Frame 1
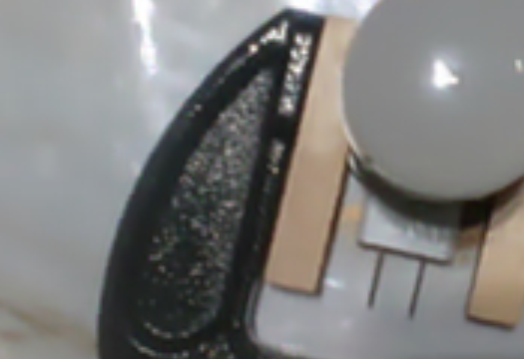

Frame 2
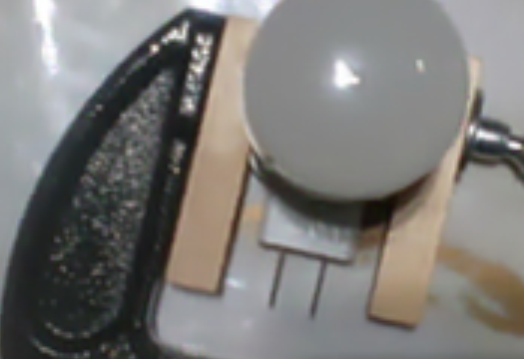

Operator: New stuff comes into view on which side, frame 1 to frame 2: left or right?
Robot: right
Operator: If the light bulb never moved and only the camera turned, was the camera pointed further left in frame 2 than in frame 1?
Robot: no
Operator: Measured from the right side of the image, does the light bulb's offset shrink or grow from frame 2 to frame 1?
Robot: shrink
